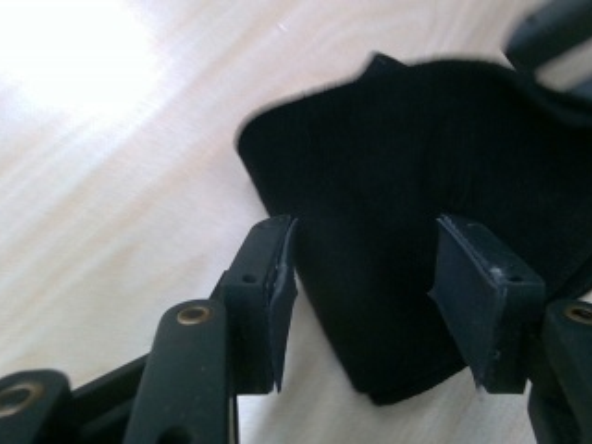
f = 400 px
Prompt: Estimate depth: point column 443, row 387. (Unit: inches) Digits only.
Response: 3.9

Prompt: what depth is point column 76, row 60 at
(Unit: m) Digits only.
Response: 0.169

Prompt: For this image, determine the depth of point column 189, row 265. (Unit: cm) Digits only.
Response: 13.1

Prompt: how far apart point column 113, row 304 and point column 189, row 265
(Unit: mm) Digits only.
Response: 25

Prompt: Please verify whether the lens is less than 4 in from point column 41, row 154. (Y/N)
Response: N

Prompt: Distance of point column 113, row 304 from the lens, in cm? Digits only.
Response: 12.8

